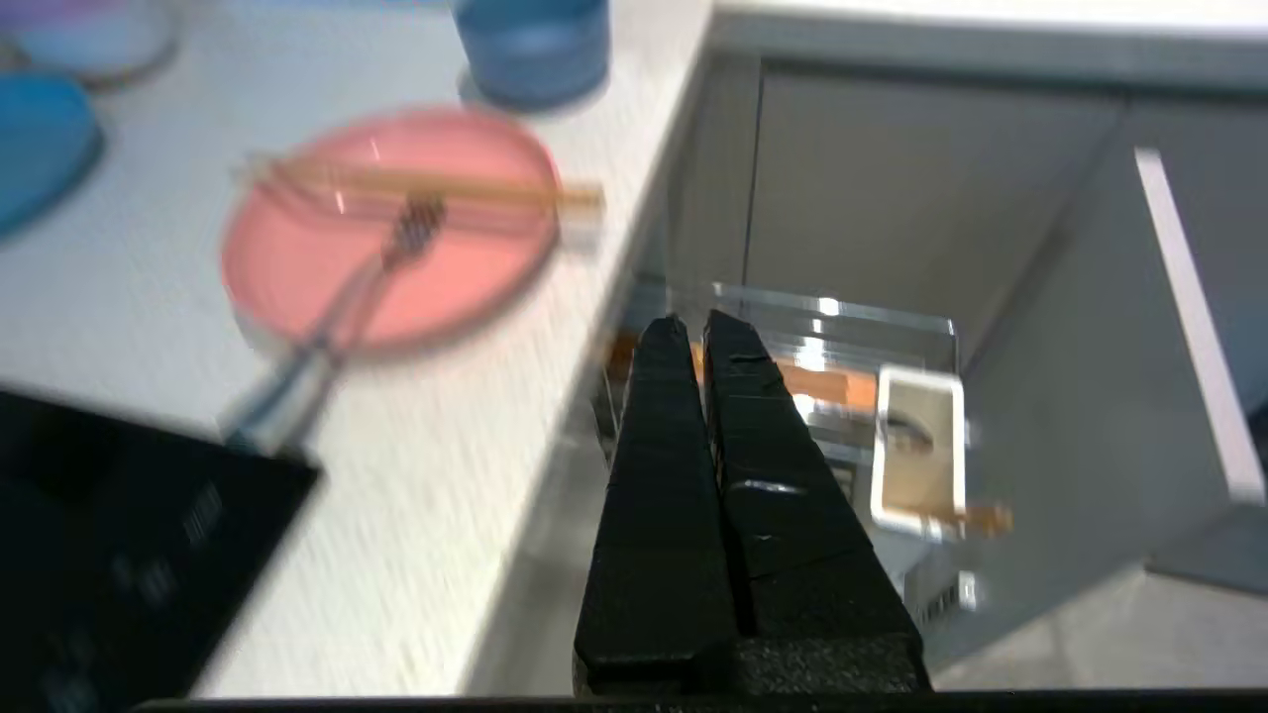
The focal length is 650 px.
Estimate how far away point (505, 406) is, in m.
0.330
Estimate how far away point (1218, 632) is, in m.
0.959
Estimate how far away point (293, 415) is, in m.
0.339
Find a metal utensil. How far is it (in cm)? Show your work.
Pixel: (279, 409)
Opposite edges: (246, 450), (443, 215)
Apparent size = √((443 − 246)² + (450 − 215)²) = 307 px
Real size ≈ 17.3 cm
Distance = focal length × real size ÷ apparent size = 650 × 17.3 ÷ 307 = 36.6 cm
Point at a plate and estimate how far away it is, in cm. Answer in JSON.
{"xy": [305, 239], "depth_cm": 40.4}
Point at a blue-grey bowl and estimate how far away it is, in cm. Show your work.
Pixel: (548, 60)
Opposite edges: (467, 54), (609, 54)
Apparent size = 609 − 467 = 142 px
Real size ≈ 10.4 cm
Distance = focal length × real size ÷ apparent size = 650 × 10.4 ÷ 142 = 47.6 cm
